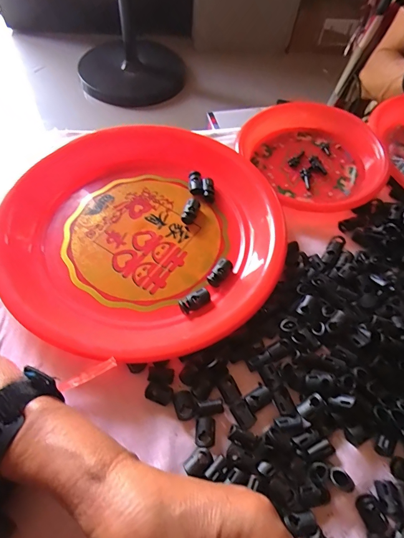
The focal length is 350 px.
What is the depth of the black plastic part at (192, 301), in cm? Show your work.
Edges: (180, 309), (209, 293)
True size ~ 2.9 cm
Apparent size = sqrt((209 - 180)**2 + (309 - 293)**2) = 33 px
Depth = focal length * true size / apparent size = 350 * 2.9 / 33 = 30.8 cm
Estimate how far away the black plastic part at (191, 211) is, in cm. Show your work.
Edges: (195, 198), (185, 225)
True size ~ 2.9 cm
Apparent size = sqrt((195 - 185)**2 + (225 - 198)**2) = 29 px
Depth = focal length * true size / apparent size = 350 * 2.9 / 29 = 35.0 cm
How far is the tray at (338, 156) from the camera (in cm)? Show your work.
Edges: (239, 152), (387, 153)
True size ~ 16.9 cm
Apparent size = sqrt((387 - 239)**2 + (153 - 152)**2) = 148 px
Depth = focal length * true size / apparent size = 350 * 16.9 / 148 = 40.0 cm
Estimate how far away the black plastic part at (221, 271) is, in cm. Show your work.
Edges: (229, 260), (210, 285)
True size ~ 2.8 cm
Apparent size = sqrt((229 - 210)**2 + (285 - 260)**2) = 31 px
Depth = focal length * true size / apparent size = 350 * 2.8 / 31 = 31.6 cm
